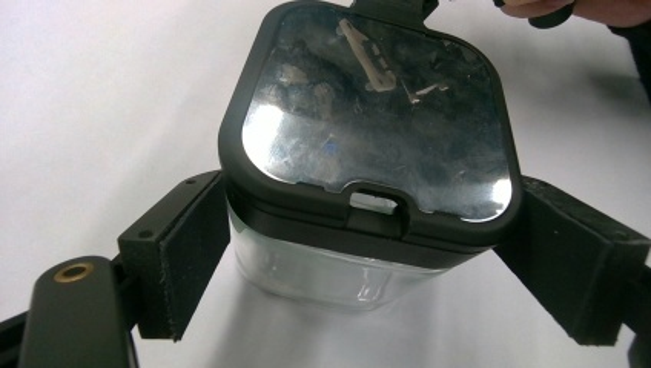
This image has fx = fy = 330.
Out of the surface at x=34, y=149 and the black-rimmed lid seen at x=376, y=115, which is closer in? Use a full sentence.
Between the surface at x=34, y=149 and the black-rimmed lid seen at x=376, y=115, the lens is nearest to the black-rimmed lid seen at x=376, y=115.
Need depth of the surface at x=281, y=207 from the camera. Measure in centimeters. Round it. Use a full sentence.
The camera sees the surface at x=281, y=207 at a depth of 7 centimeters.
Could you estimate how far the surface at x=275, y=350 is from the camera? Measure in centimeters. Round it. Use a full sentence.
From the viewpoint of this photo, the surface at x=275, y=350 is 13 centimeters away.
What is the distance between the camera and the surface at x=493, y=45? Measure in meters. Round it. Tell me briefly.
The surface at x=493, y=45 sits 0.27 meters from the camera.
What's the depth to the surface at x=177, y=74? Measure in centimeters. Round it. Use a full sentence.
The surface at x=177, y=74 lies at roughly 19 centimeters from the camera.
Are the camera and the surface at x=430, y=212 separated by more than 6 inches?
No
